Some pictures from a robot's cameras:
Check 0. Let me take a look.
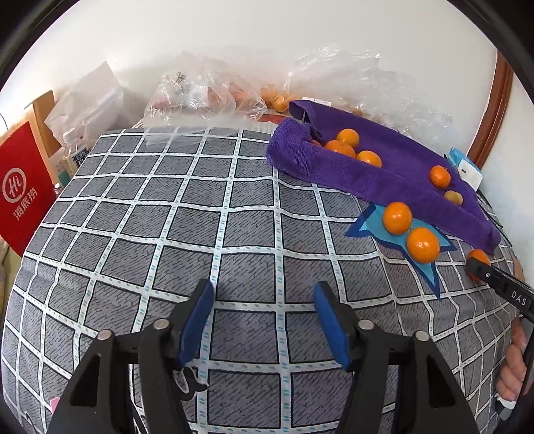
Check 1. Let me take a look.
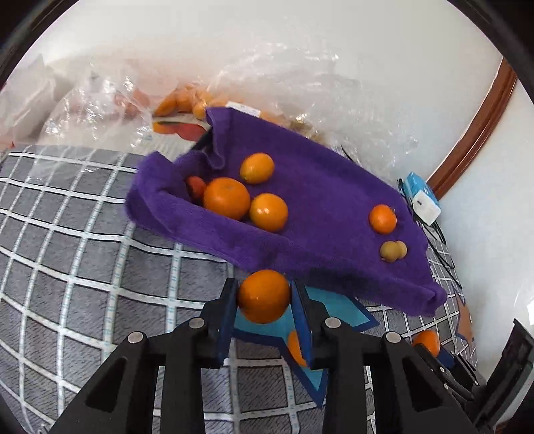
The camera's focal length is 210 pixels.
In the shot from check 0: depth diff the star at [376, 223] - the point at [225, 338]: 75 mm
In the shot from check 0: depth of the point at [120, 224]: 138 mm
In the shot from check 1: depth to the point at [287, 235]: 192 mm
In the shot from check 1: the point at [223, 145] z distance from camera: 218 mm
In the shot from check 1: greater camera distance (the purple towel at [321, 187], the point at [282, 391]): the purple towel at [321, 187]
